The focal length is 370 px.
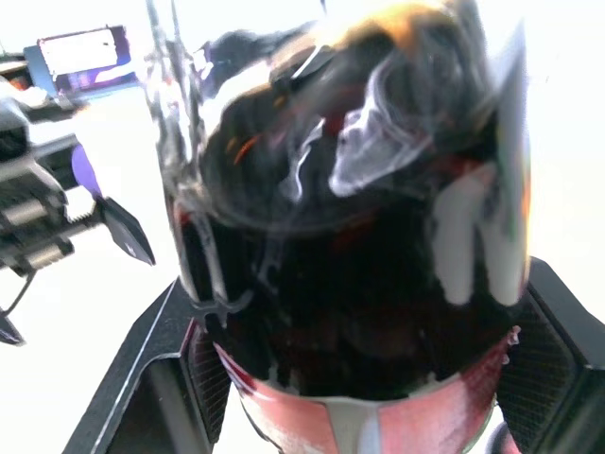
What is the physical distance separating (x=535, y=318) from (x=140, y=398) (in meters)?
0.065

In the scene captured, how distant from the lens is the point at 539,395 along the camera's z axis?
6.2cm

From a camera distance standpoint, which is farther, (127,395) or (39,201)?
(39,201)

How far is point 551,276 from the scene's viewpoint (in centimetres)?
6.8

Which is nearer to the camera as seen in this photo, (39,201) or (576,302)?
(576,302)

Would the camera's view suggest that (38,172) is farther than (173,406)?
Yes

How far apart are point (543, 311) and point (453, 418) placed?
2.4 cm

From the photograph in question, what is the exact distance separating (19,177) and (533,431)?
9.02 inches

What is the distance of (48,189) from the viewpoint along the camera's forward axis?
0.198 metres

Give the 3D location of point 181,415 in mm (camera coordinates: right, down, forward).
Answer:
(-20, 33, 64)

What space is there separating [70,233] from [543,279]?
23.1 cm

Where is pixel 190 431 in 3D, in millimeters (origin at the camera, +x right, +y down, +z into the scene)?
(-19, 36, 65)

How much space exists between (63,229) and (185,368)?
0.627 ft

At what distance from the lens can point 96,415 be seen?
55 mm

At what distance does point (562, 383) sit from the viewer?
5.8cm

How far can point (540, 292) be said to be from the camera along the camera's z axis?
6.4 cm

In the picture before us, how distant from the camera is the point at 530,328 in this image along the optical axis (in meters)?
0.063

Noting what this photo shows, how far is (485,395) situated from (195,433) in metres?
0.052

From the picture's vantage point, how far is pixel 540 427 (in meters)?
0.062

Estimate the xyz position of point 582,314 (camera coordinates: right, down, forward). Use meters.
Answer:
(0.047, 0.015, 0.061)

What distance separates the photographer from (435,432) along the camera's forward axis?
6.3 cm
